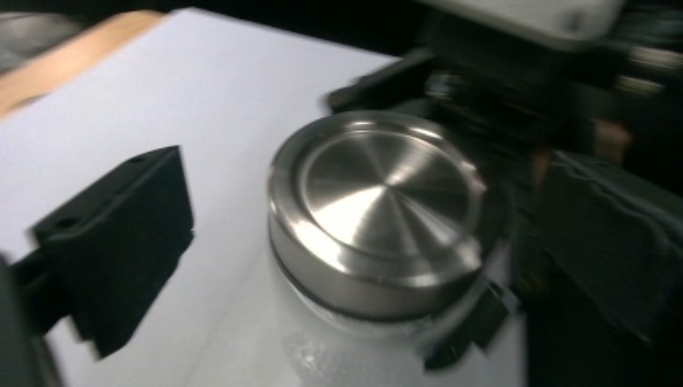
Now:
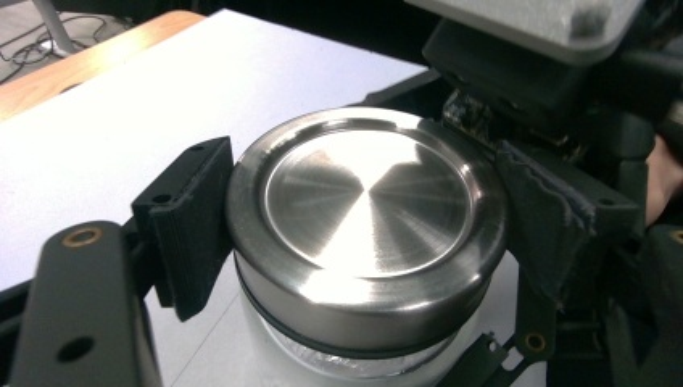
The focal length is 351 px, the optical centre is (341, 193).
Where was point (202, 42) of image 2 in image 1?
[164, 44]
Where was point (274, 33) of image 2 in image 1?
[238, 30]
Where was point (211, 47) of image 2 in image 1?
[174, 49]
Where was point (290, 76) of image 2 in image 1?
[258, 75]
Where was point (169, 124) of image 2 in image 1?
[138, 132]
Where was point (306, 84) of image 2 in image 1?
[275, 82]
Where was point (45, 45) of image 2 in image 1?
out of view
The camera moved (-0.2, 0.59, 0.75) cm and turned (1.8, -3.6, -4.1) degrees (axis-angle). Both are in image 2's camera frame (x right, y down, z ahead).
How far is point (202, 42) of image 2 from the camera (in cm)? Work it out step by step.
Match in image 1: (164, 44)
Lens distortion: small
Corrected for the turn = (164, 44) rotated by (-1.8, 3.6, 4.1) degrees = (203, 50)
Disparity in y = 50 - 42 = 8 px, too small to triangulate
Depth by eye ≈ 46.6 cm
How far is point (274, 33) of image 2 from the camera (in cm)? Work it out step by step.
Match in image 1: (238, 30)
Lens distortion: small
Corrected for the turn = (238, 30) rotated by (-1.8, 3.6, 4.1) degrees = (274, 40)
Disparity in y = 40 - 33 = 7 px, too small to triangulate
Depth by eye ≈ 50.1 cm
